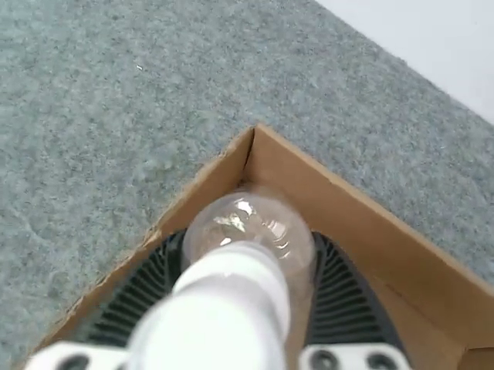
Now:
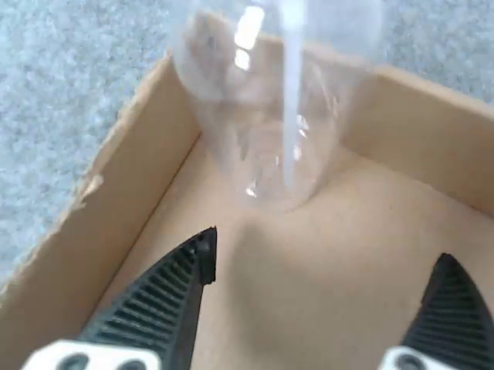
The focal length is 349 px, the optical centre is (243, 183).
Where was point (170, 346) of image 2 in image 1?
on the gripper
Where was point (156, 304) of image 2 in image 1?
on the gripper
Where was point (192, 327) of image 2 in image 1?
on the gripper
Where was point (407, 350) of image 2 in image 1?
on the gripper
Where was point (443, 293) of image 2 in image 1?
on the gripper
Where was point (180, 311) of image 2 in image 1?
on the gripper
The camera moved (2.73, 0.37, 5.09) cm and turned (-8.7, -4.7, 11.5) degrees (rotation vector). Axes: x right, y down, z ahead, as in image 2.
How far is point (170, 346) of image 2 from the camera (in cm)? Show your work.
In image 1: it moves with the camera, so can't triangulate
Depth by eye ≈ 8.2 cm
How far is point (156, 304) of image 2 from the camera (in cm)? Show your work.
In image 1: it moves with the camera, so can't triangulate
Depth by eye ≈ 9.3 cm
